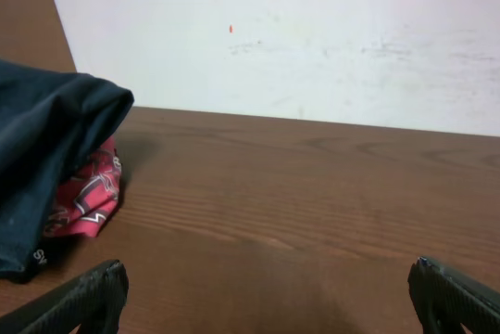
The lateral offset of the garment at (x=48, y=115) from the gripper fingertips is 20.8 cm to the left.
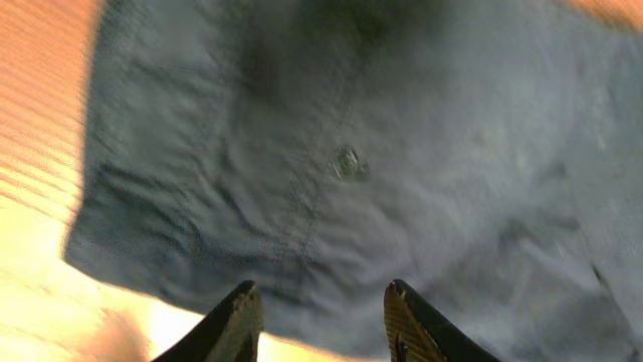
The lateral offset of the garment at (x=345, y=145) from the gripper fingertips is 1.4 cm to the right.
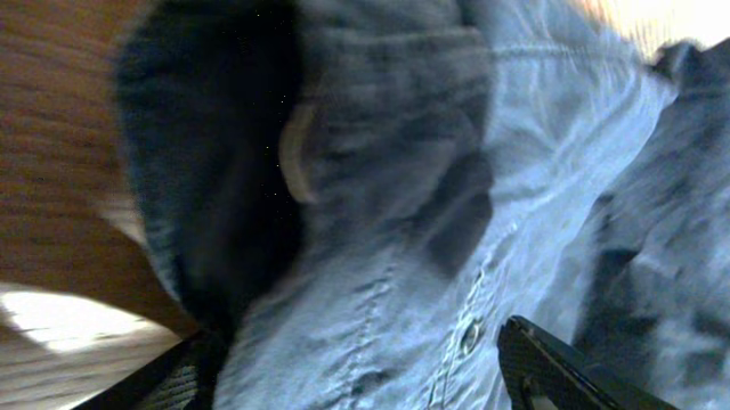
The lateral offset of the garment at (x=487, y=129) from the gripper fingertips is 4.3 cm to the right.
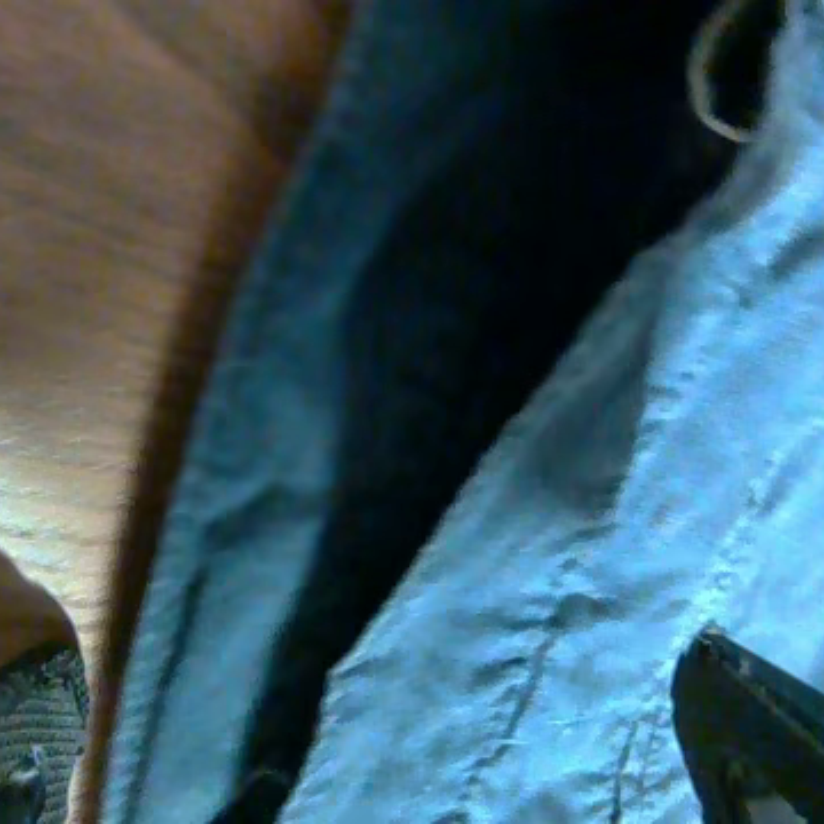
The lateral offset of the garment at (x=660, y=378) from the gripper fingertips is 5.5 cm to the right.
